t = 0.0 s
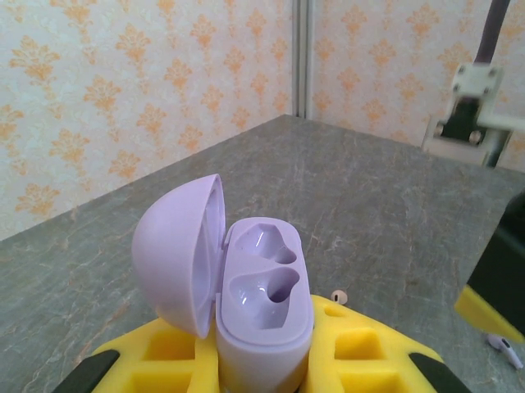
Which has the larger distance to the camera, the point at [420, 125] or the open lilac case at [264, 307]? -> The point at [420, 125] is more distant.
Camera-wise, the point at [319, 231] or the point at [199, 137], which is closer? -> The point at [319, 231] sits closer.
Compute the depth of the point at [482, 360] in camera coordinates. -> Close to 28.2 cm.
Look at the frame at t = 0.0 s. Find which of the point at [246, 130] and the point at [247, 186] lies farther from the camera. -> Probably the point at [246, 130].
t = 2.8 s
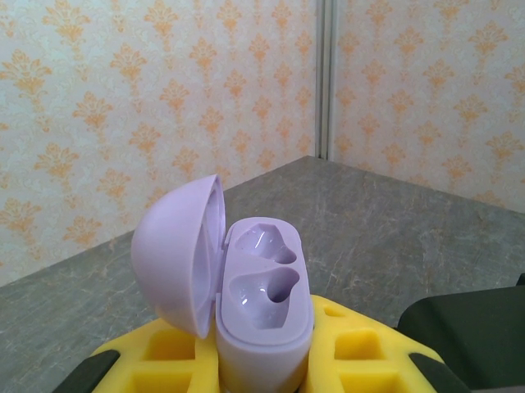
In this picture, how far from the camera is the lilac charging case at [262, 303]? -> About 7.3 cm.
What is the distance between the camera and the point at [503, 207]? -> Around 64.1 cm.
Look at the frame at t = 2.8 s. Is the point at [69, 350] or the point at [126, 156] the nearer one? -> That would be the point at [69, 350].
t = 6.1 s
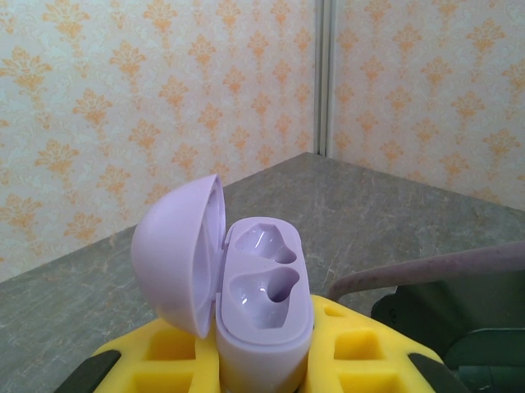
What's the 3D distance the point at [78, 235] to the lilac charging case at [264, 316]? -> They're about 56.3 cm apart.
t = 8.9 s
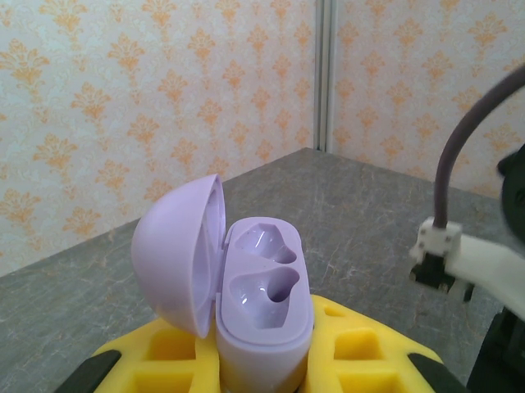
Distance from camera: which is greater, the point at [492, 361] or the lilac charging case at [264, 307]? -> The point at [492, 361], I'd say.
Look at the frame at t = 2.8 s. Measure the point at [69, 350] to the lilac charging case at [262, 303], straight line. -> It comes to 39.9 cm.
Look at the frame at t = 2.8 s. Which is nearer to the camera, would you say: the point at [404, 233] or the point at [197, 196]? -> The point at [197, 196], it seems.
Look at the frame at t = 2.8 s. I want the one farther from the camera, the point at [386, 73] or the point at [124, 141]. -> The point at [386, 73] is the more distant one.
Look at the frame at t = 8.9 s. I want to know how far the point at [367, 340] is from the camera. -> It's roughly 6.9 cm from the lens.
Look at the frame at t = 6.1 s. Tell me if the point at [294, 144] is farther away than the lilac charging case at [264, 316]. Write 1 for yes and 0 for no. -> 1
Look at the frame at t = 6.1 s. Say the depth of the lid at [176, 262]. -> Roughly 6.0 cm from the viewpoint.
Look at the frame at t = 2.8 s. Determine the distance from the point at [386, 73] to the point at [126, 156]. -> My estimate is 58.1 cm.
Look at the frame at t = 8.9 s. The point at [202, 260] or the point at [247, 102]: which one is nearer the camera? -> The point at [202, 260] is nearer.
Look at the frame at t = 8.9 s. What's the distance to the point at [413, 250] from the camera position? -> Estimated at 20.9 cm.
